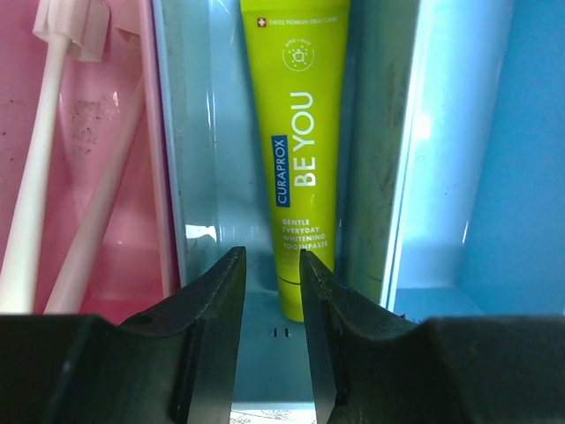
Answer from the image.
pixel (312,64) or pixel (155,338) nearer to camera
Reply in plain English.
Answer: It's pixel (155,338).
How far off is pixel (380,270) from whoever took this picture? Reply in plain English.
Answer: It's roughly 125mm from the lens.
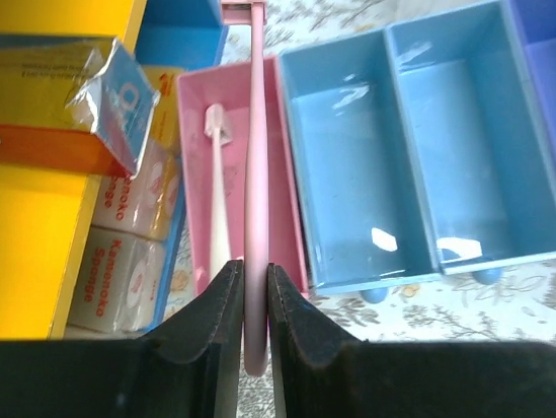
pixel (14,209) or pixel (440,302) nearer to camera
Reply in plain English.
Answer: It's pixel (14,209).
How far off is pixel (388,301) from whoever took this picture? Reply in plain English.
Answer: It's roughly 308mm from the lens.
